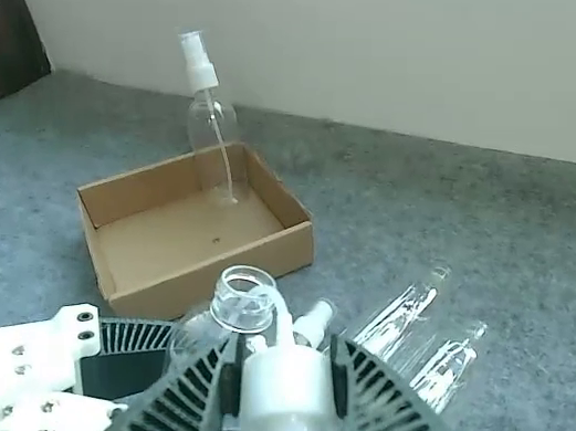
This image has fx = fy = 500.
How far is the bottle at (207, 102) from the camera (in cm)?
41.0
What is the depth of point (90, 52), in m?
0.684
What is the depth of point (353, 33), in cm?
48.8
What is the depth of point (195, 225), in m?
0.438
